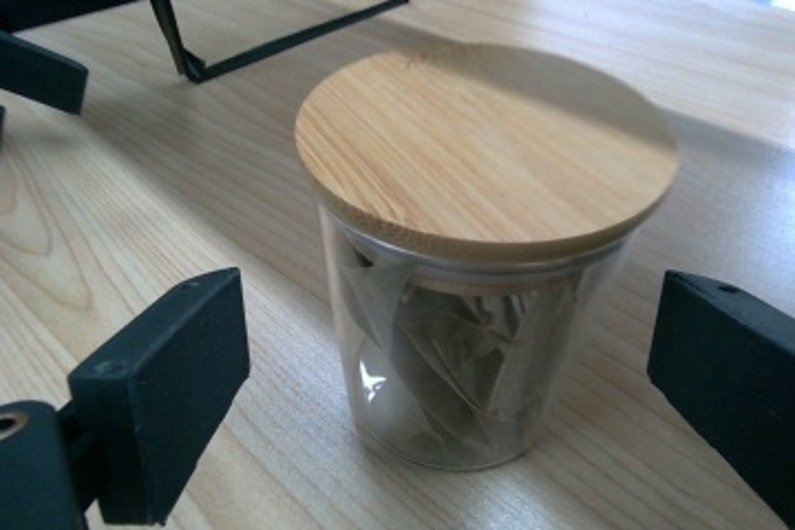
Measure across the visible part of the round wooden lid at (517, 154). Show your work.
Actual size ≈ 6.2 cm
Edges: (301, 154), (676, 154)
Apparent size = 676 − 301 = 375 px
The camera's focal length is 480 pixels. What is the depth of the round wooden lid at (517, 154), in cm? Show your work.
Distance from the camera = focal length × actual size ÷ apparent size = 480 × 6.2 ÷ 375 = 7.9 cm
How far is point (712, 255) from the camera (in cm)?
18.4
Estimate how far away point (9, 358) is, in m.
0.152
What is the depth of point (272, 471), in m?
0.128
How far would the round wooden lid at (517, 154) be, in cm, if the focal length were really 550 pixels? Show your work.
Distance from the camera = focal length × actual size ÷ apparent size = 550 × 6.2 ÷ 375 = 9.1 cm
